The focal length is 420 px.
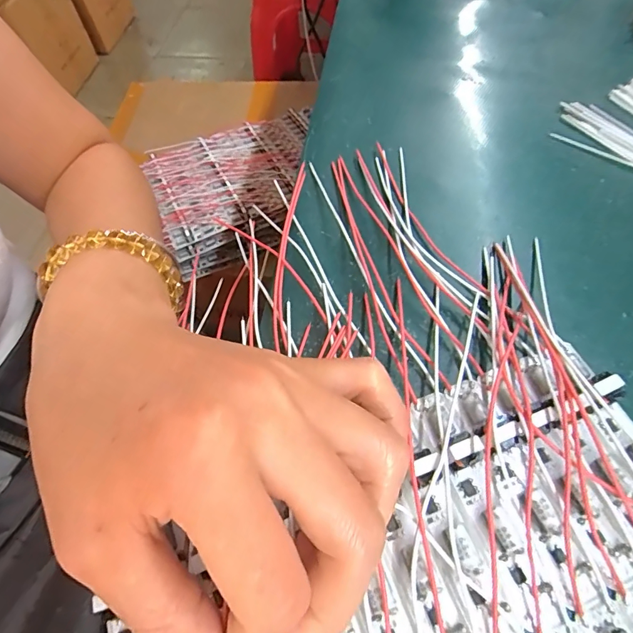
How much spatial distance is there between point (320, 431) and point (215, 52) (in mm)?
2052

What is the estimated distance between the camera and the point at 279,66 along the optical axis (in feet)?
4.927

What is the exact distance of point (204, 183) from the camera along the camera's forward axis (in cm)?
56.1

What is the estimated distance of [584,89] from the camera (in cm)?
24.7

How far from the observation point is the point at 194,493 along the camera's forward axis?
0.089 m

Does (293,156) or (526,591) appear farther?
(293,156)

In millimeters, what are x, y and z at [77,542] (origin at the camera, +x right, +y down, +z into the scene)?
(-58, 54, 101)

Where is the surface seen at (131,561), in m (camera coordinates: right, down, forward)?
(-0.046, 0.060, 0.105)

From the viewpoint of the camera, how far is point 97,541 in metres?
0.102

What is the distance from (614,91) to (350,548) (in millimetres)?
280

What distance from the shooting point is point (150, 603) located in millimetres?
105

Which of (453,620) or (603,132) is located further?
(603,132)

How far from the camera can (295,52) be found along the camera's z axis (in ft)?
4.598

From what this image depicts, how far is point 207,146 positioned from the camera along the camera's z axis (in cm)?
60.2

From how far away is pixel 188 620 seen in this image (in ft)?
0.354

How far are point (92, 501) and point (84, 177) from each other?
0.252 metres

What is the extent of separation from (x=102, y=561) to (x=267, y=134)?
1.986ft

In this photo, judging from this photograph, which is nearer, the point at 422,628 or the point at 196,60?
the point at 422,628

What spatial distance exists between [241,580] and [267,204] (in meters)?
0.481

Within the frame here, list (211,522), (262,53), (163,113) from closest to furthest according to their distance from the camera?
(211,522)
(163,113)
(262,53)

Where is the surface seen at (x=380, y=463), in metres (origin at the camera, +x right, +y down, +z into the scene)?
(0.017, 0.040, 0.119)

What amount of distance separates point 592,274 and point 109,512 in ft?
0.685

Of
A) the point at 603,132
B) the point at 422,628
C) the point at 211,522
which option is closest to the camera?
the point at 211,522
